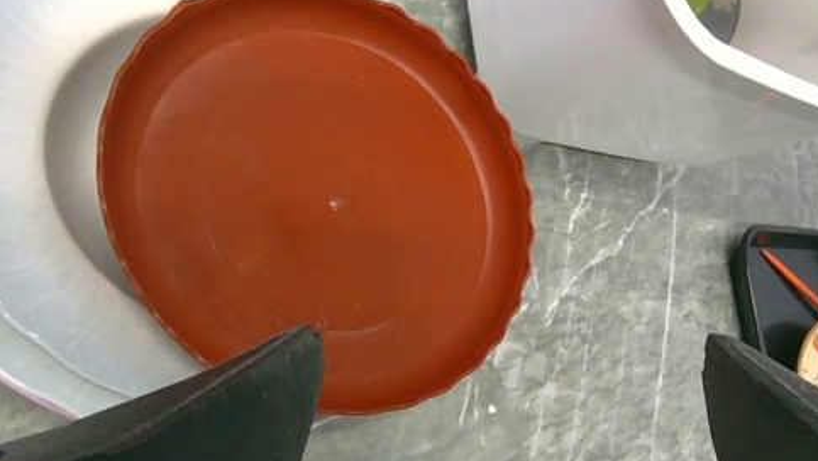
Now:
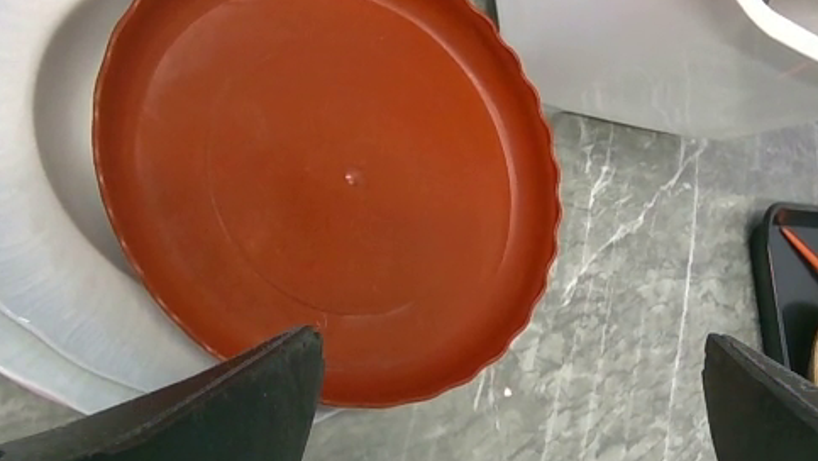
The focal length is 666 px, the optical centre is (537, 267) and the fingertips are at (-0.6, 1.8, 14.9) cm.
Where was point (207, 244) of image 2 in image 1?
[201, 266]
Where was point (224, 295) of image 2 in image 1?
[216, 313]
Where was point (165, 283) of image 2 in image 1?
[161, 301]
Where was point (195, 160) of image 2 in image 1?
[190, 190]
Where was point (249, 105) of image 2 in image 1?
[240, 140]
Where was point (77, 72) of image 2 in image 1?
[82, 113]
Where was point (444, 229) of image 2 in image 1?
[424, 250]
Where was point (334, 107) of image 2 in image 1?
[319, 141]
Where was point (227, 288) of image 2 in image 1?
[220, 307]
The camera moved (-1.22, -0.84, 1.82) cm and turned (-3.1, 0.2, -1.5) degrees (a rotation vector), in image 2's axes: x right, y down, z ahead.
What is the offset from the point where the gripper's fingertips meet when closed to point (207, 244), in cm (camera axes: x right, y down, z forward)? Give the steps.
Match in image 1: (201, 266)
Lens distortion: small
Corrected for the turn = (201, 266) rotated by (3.1, -0.2, 1.5) degrees = (198, 221)
Shift in y = 221 - 244 = -23 px
Pixels from centre = 221 - 267 = -46 px
Depth = (focal length · move down - pixels from centre · move ahead) / shift = (666 · (-0.84) - (-46) · 1.82) / (-23) = (-559.44 - (-83.72)) / (-23) = -475.72 / (-23) = 20.7 cm
Right of the camera = (x - centre x) · depth / focal length = (207 - 537) · 20.7 / 666 = -10.3 cm
Down from the camera = (y - centre y) · depth / focal length = (244 - 267) · 20.7 / 666 = -0.7 cm
From the fingertips = (right, down, depth) - fingertips = (-10.3, -0.7, 20.7) - (-0.6, 1.8, 14.9) = (-9.7, -2.5, 5.8) cm
Would the fingertips close on that exact spot? no
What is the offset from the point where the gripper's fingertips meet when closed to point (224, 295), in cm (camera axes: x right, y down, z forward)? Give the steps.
Match in image 1: (216, 313)
Lens distortion: small
Corrected for the turn = (216, 313) rotated by (3.1, -0.2, 1.5) degrees = (213, 269)
Shift in y = 269 - 295 = -26 px
Pixels from centre = 269 - 267 = 2 px
Depth = (focal length · move down - pixels from centre · move ahead) / shift = (666 · (-0.84) - 2 · 1.82) / (-26) = (-559.44 - 3.64) / (-26) = -563.08 / (-26) = 21.7 cm
Right of the camera = (x - centre x) · depth / focal length = (224 - 537) · 21.7 / 666 = -10.2 cm
Down from the camera = (y - centre y) · depth / focal length = (295 - 267) · 21.7 / 666 = 0.9 cm
From the fingertips = (right, down, depth) - fingertips = (-10.2, 0.9, 21.7) - (-0.6, 1.8, 14.9) = (-9.6, -0.9, 6.8) cm
Would the fingertips close on that exact spot? no
